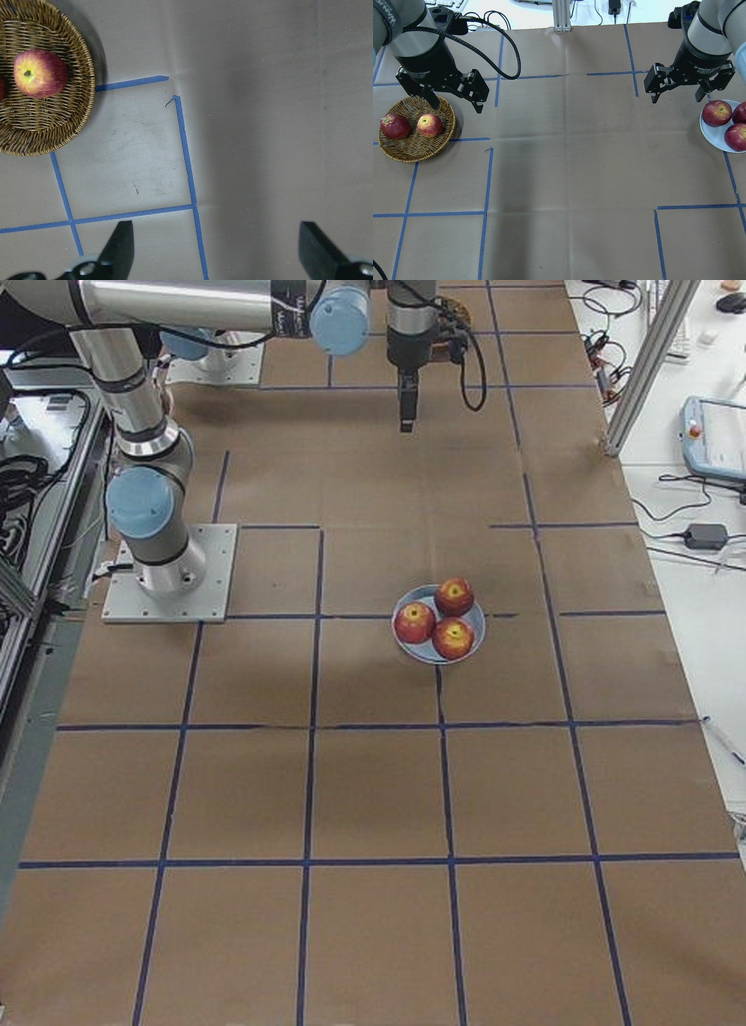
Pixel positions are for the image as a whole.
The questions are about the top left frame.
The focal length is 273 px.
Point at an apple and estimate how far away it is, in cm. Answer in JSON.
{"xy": [39, 72], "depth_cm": 38.2}
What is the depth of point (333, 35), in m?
0.426
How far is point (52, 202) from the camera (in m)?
0.511
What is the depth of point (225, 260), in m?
0.540
